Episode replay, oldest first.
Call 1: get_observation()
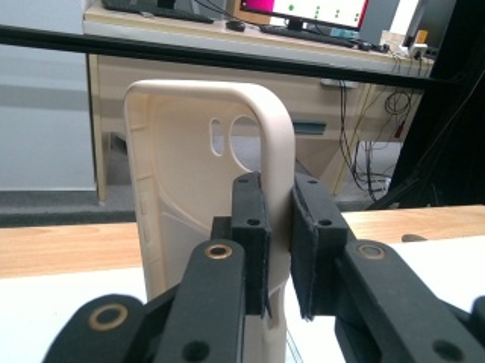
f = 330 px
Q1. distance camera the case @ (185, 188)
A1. 14.5 cm

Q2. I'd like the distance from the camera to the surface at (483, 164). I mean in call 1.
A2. 138.2 cm

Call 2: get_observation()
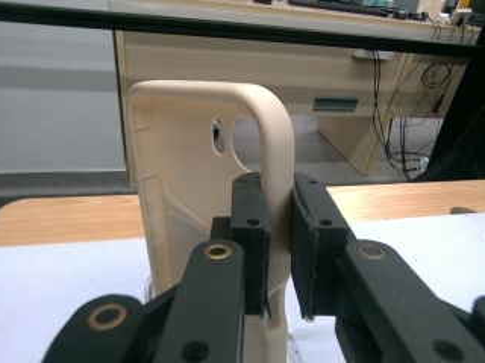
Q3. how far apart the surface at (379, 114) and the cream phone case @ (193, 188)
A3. 161.2 cm

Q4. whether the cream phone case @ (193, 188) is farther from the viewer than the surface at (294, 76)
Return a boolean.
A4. False

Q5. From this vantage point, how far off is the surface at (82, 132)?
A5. 126.4 cm

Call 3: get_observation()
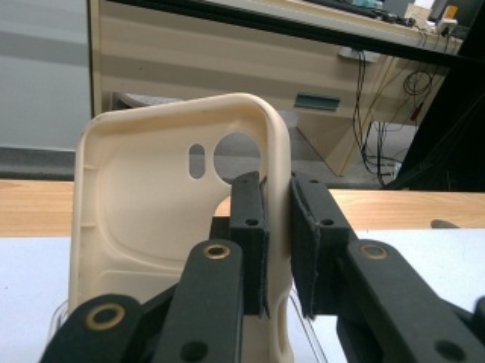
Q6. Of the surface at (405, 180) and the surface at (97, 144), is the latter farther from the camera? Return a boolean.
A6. False

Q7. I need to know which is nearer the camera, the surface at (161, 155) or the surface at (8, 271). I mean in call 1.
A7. The surface at (161, 155)

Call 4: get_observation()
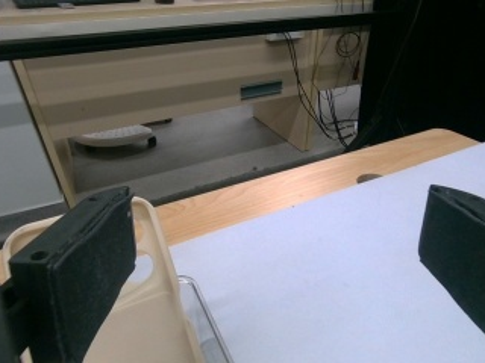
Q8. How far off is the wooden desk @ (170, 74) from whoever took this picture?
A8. 129.9 cm

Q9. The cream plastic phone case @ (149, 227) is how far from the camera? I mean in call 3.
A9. 11.8 cm

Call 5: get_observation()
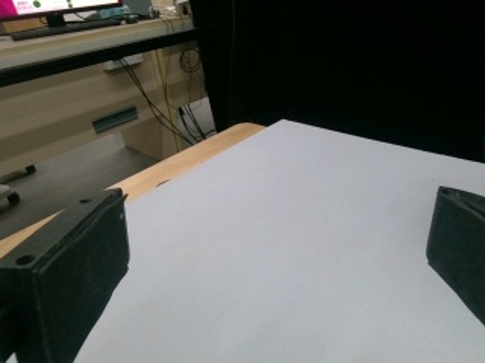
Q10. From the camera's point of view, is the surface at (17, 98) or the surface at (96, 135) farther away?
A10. The surface at (96, 135)

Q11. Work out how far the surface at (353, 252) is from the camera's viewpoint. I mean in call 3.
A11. 6.7 cm

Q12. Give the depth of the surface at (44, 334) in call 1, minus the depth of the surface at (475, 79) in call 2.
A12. -98.1 cm

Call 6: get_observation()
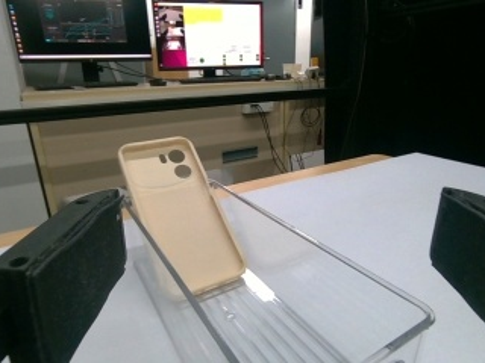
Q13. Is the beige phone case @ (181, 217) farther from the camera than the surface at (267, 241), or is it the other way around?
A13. The beige phone case @ (181, 217)

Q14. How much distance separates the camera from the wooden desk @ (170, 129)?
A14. 152.2 cm

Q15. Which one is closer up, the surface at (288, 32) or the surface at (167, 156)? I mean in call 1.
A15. The surface at (167, 156)

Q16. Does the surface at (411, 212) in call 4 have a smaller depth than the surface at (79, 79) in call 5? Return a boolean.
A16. True

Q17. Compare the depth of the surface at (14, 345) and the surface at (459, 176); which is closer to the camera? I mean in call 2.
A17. The surface at (14, 345)

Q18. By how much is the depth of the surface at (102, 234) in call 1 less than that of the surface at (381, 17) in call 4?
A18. 82.4 cm

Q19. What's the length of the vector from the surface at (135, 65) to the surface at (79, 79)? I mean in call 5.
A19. 25.8 cm

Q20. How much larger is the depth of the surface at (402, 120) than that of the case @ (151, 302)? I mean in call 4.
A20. 126.0 cm

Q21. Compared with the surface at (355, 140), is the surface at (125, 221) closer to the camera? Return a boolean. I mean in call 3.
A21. True

